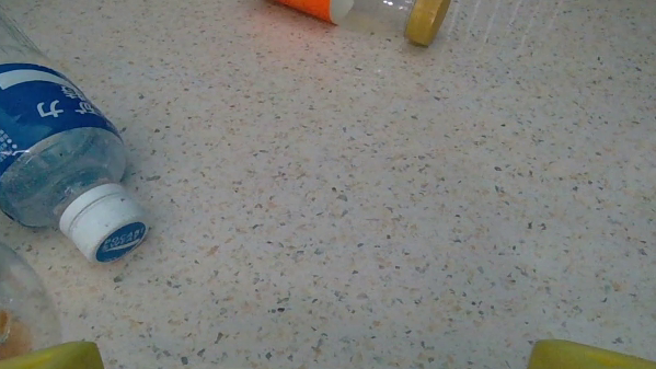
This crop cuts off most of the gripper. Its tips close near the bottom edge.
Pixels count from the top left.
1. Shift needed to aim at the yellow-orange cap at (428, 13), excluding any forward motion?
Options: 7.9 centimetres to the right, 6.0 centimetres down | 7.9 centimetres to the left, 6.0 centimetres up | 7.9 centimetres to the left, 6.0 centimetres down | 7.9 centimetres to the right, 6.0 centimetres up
7.9 centimetres to the right, 6.0 centimetres up
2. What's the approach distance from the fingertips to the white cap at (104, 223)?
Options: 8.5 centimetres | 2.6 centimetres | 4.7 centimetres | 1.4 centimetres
8.5 centimetres
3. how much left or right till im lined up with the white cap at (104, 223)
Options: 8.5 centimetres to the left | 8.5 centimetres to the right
8.5 centimetres to the left
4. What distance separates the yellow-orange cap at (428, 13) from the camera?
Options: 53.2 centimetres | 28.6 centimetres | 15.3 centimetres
28.6 centimetres
